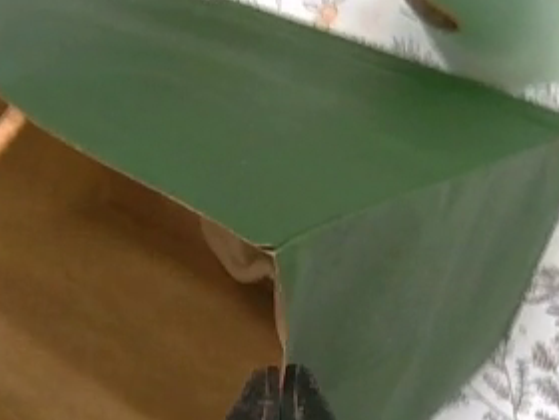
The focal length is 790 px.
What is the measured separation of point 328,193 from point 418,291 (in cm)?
6.3

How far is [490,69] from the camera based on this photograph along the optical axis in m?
0.382

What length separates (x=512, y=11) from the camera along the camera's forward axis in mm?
315

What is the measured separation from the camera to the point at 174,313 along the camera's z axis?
0.968ft

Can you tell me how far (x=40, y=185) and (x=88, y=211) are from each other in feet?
0.077

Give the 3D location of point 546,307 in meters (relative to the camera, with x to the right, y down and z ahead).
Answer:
(0.131, 0.048, 0.382)

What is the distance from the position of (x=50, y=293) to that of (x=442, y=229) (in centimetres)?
15.1

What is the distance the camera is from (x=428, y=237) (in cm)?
20.1

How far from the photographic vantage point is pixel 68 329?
0.903ft

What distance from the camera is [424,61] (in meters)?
0.423

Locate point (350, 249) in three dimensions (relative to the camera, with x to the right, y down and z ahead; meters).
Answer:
(0.014, 0.008, 0.157)

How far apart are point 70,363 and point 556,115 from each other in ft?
0.797

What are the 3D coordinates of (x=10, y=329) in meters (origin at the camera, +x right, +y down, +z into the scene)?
(-0.093, 0.041, 0.268)

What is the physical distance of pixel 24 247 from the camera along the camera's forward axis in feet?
0.978

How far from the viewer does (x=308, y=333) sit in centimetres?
15.1

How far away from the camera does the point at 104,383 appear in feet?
0.851
